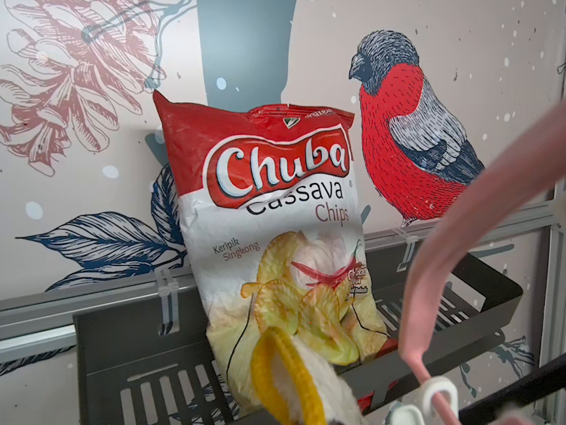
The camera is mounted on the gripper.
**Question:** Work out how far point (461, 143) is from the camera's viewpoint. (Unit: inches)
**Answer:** Looking through the camera, point (461, 143) is about 21.0 in away.

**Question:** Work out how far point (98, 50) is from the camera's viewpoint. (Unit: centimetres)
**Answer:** In this image, the depth of point (98, 50) is roughly 31.7 cm.

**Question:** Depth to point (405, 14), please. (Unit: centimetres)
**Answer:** The range from the camera to point (405, 14) is 46.0 cm.

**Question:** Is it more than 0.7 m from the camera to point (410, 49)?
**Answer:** no

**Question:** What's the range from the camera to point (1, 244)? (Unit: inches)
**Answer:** The z-distance from the camera to point (1, 244) is 11.6 in.

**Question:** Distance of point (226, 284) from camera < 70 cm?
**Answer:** yes

